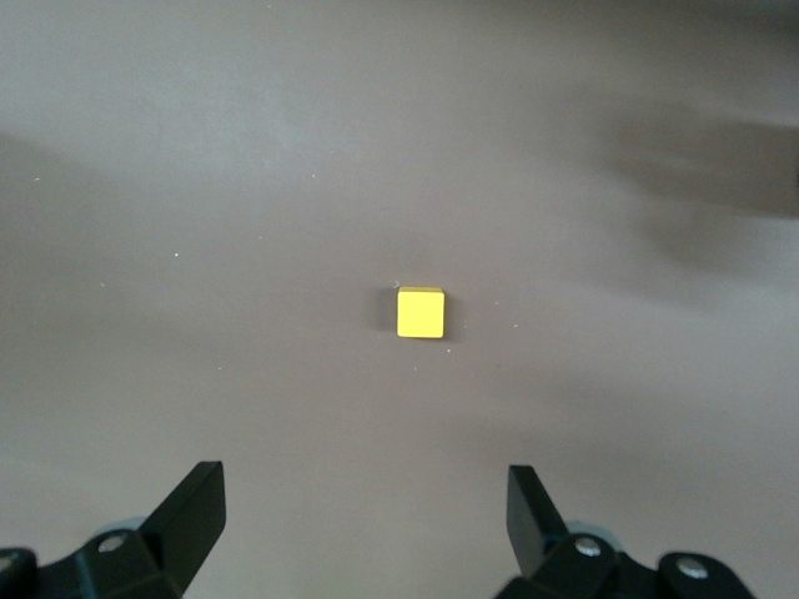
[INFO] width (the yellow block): 4.8 centimeters
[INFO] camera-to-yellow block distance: 52.1 centimeters
